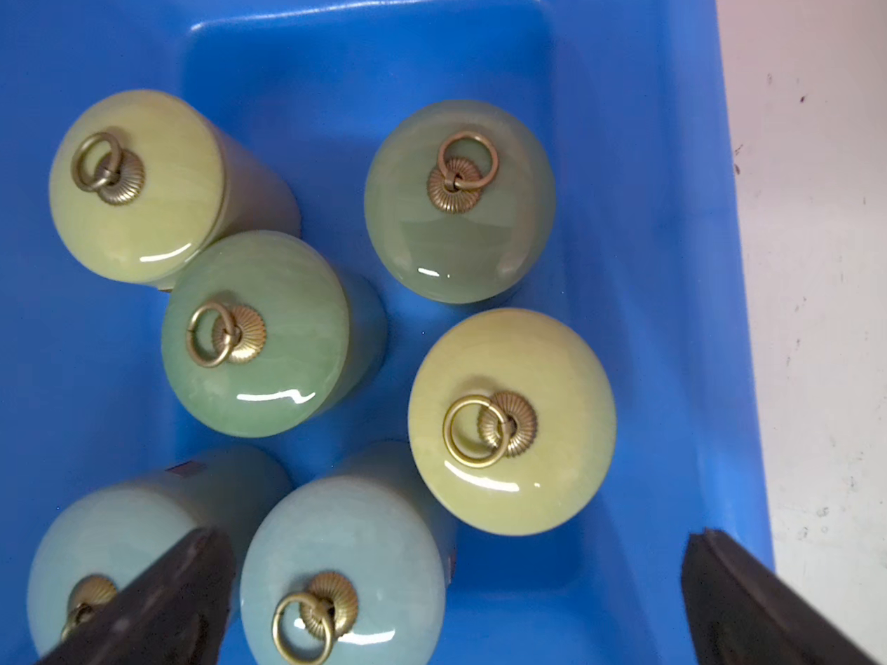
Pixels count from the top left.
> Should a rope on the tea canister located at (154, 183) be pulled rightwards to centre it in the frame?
Yes
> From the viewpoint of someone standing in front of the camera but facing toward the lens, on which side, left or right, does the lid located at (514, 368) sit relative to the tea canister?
Left
